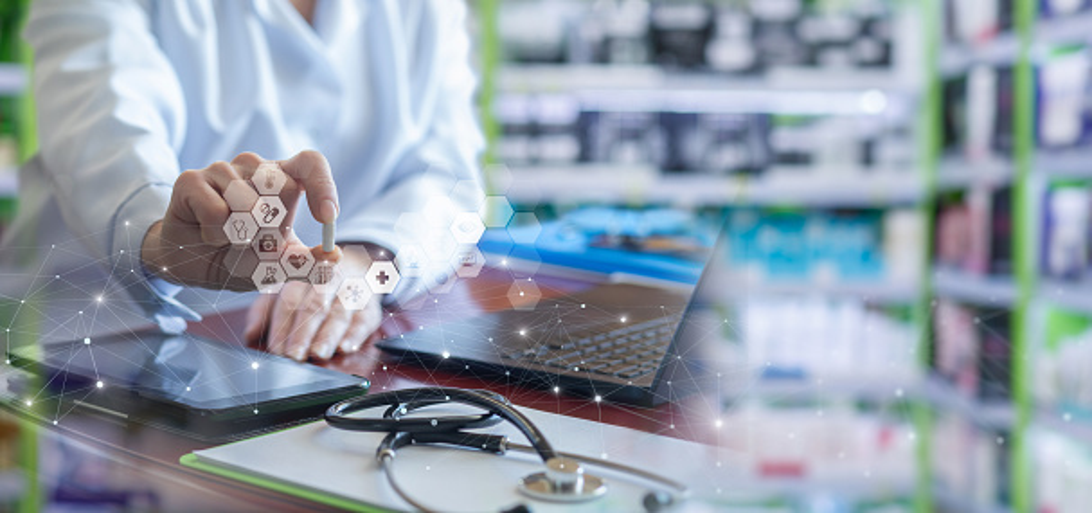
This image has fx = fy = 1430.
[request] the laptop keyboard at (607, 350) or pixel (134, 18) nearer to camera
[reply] laptop keyboard at (607, 350)
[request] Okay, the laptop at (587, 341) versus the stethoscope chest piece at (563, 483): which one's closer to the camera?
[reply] stethoscope chest piece
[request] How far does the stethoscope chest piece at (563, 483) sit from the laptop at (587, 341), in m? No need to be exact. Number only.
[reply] 0.31
